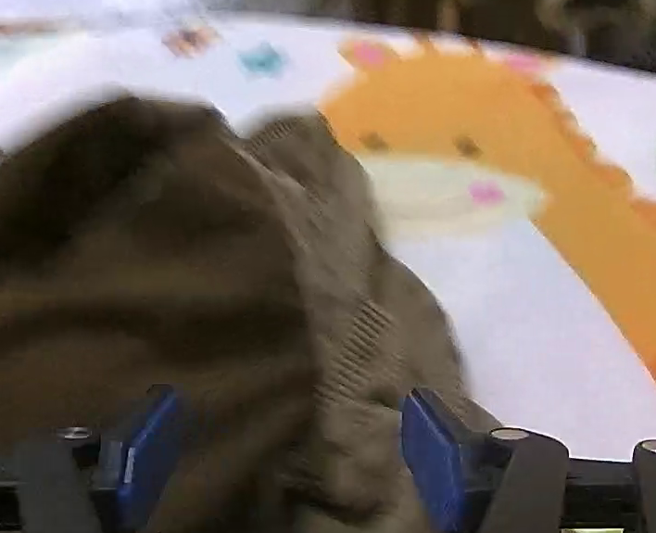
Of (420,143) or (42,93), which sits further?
(42,93)

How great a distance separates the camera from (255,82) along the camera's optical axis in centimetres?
52.3

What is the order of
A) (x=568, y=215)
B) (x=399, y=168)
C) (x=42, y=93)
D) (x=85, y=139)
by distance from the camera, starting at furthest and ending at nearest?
1. (x=42, y=93)
2. (x=399, y=168)
3. (x=568, y=215)
4. (x=85, y=139)

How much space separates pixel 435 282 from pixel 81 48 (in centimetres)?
52.5

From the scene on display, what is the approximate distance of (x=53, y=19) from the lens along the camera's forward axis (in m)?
0.851

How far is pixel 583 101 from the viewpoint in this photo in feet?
1.484

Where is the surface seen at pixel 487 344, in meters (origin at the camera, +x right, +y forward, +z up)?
(0.063, 0.269, -0.031)

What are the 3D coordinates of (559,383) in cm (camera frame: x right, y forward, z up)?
(8.7, 25.0, -4.4)

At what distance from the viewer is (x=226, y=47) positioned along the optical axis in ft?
1.974

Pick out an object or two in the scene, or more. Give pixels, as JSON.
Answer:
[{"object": "garment", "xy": [114, 280]}]

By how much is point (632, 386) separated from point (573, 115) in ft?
0.797

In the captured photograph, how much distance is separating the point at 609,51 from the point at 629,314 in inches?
56.07

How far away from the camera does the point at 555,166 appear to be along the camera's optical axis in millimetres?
377

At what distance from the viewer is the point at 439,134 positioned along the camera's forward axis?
419 millimetres

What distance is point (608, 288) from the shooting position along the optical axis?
29.5cm

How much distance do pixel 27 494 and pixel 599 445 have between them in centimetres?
20.1

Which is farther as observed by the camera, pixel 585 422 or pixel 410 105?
pixel 410 105

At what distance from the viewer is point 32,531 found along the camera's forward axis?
68mm
